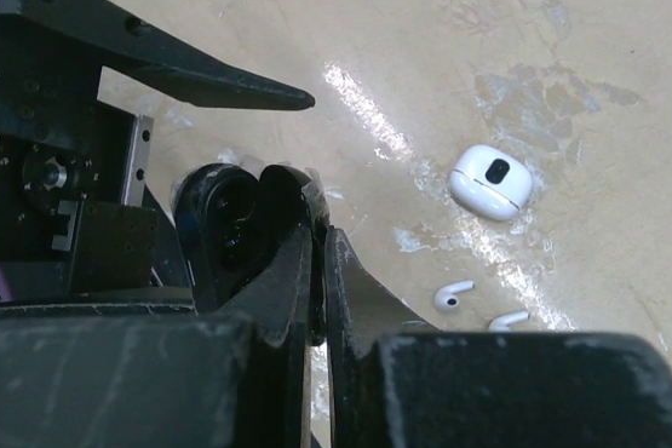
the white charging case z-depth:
32.7 cm
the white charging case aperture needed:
5.4 cm
